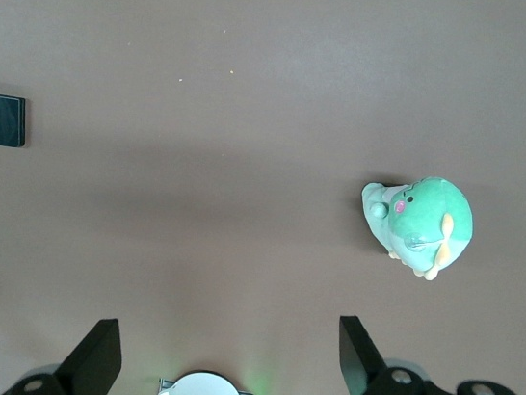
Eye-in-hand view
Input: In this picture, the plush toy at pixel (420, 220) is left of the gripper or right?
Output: right
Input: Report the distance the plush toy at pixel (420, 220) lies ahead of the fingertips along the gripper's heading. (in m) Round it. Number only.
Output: 0.29
